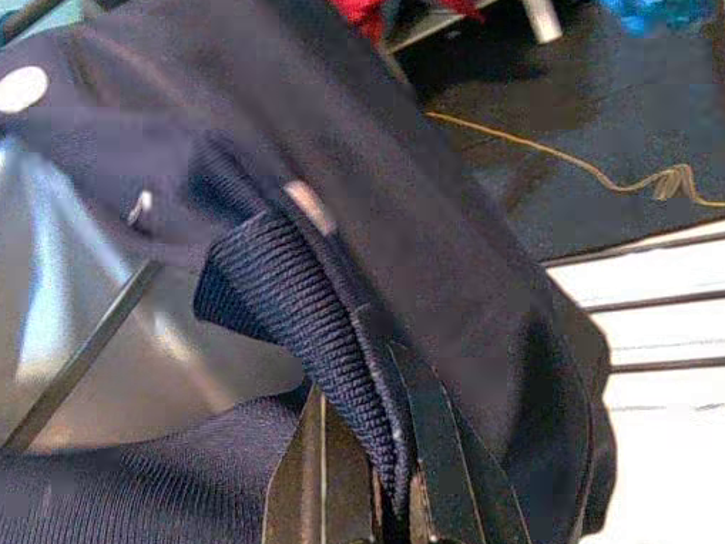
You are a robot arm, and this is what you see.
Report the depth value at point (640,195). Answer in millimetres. 1082
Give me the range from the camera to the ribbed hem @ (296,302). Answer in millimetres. 80
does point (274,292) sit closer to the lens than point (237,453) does yes
